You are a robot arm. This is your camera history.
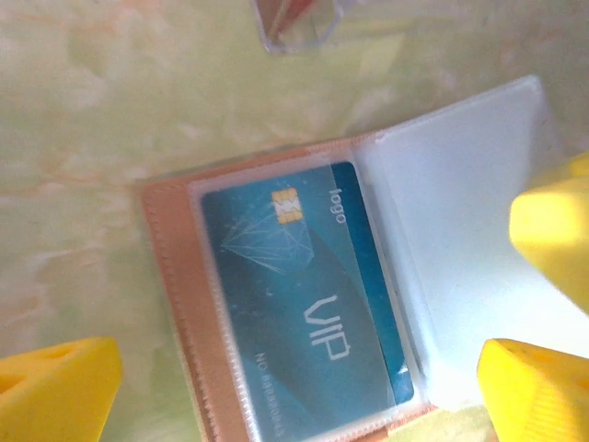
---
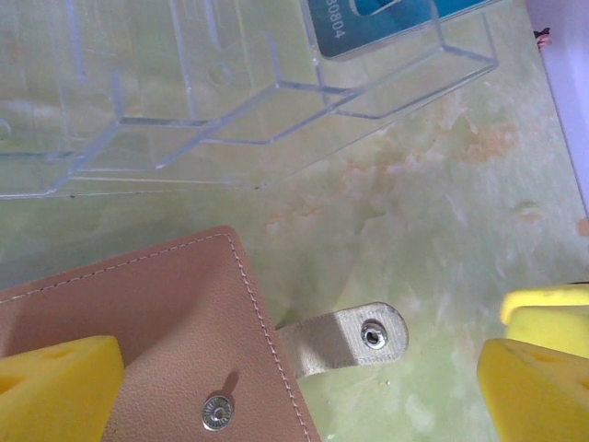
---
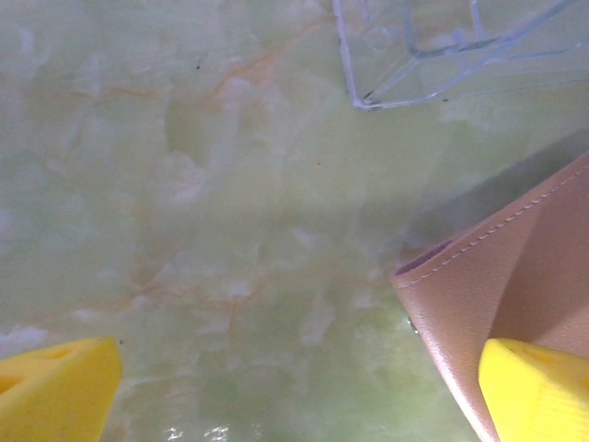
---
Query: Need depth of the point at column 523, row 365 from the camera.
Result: 76 mm
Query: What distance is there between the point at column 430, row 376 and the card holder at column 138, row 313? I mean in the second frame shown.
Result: 165 mm
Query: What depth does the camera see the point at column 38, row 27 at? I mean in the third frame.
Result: 101 mm
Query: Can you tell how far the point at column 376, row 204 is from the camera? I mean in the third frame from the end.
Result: 130 mm
